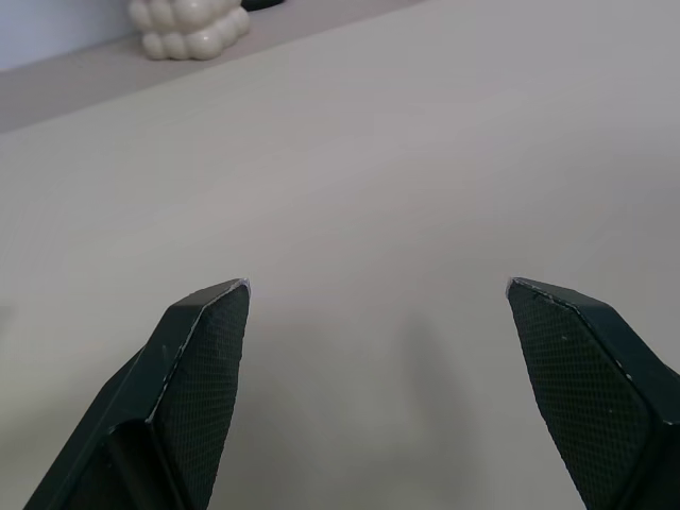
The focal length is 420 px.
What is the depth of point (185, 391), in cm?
6.4
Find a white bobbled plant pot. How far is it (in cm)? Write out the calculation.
Position in the image: (189, 28)
Opposite edges: (139, 30), (249, 30)
Apparent span = 249 - 139 = 110 px
Real span ~ 10.8 cm
Distance = focal length * real span / apparent span = 420 * 10.8 / 110 = 41.2 cm
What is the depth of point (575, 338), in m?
0.073
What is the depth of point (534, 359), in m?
0.089
